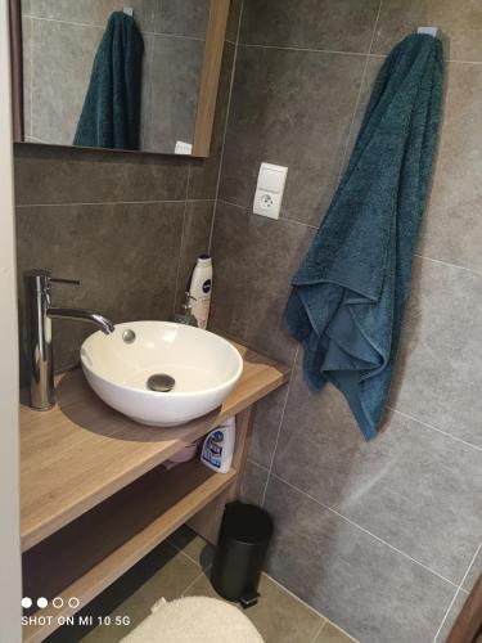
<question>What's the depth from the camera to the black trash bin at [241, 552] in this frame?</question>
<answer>Roughly 172.2 centimeters.</answer>
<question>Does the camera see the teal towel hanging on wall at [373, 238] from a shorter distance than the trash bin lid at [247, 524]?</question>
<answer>yes</answer>
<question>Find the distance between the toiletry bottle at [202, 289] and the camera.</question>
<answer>The depth is 172.1 centimeters.</answer>
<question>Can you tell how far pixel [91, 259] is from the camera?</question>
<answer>145.3 centimeters, roughly.</answer>
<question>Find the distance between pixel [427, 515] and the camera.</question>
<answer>Looks like 151.7 centimeters.</answer>
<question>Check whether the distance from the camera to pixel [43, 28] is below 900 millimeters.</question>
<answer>no</answer>
